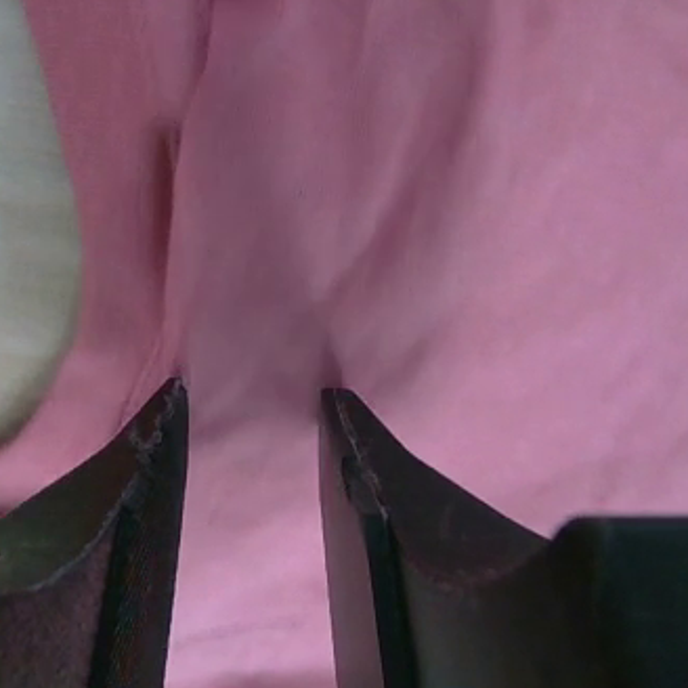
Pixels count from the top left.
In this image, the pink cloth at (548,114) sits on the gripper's right.
